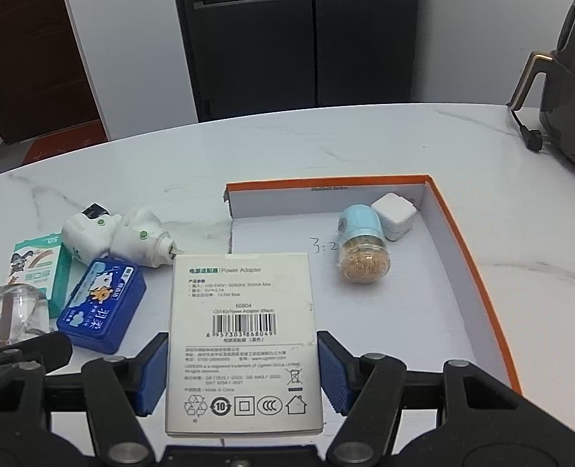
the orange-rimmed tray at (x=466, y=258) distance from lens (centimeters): 33.7
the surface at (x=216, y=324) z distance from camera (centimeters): 13.2
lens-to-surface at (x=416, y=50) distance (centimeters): 141.1
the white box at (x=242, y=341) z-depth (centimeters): 12.9
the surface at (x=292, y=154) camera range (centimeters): 53.5
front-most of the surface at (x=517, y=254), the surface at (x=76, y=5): surface at (x=517, y=254)
